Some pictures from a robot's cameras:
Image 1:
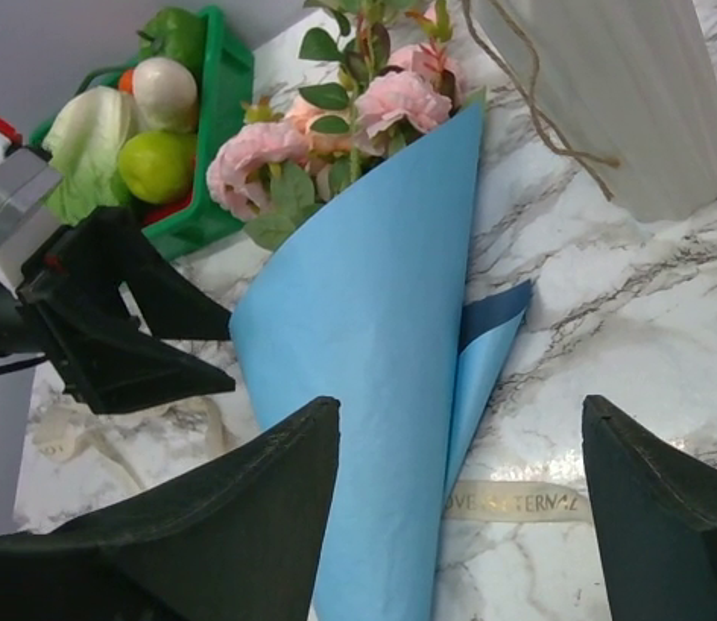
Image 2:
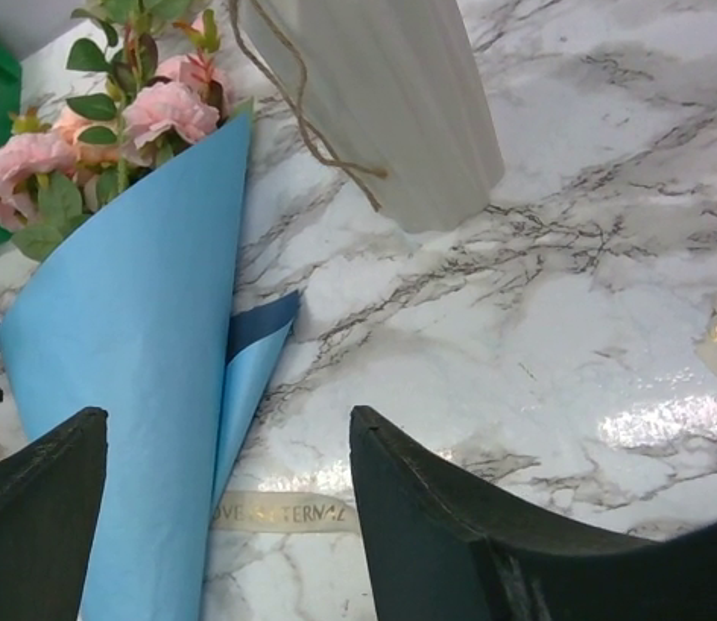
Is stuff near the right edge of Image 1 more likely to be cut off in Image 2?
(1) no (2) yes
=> 1
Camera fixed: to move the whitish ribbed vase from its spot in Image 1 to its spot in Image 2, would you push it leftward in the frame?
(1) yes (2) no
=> 1
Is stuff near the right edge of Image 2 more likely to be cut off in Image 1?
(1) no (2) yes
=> 2
